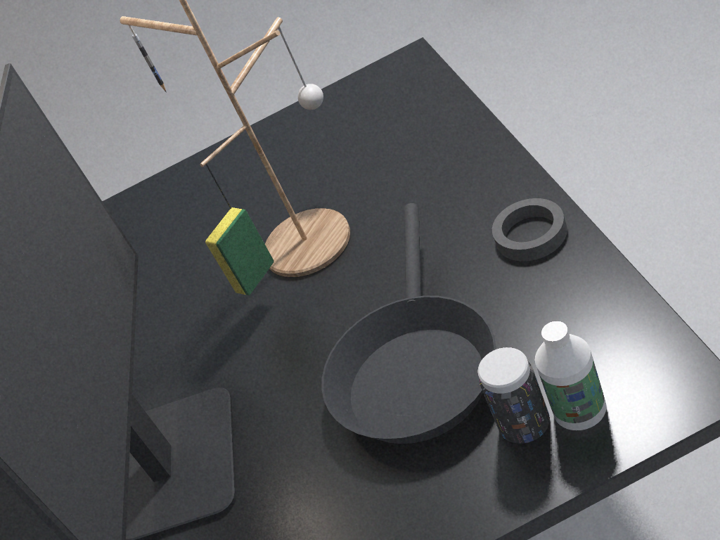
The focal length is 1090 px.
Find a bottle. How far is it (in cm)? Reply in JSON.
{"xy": [569, 378], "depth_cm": 125.9}
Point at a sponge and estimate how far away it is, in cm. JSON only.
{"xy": [240, 251], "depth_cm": 157.7}
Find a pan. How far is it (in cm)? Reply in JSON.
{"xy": [408, 361], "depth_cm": 149.2}
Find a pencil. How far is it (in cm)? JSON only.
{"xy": [149, 61], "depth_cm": 158.8}
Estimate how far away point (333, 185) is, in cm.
183.4
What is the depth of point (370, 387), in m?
1.484
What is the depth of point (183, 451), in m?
1.508
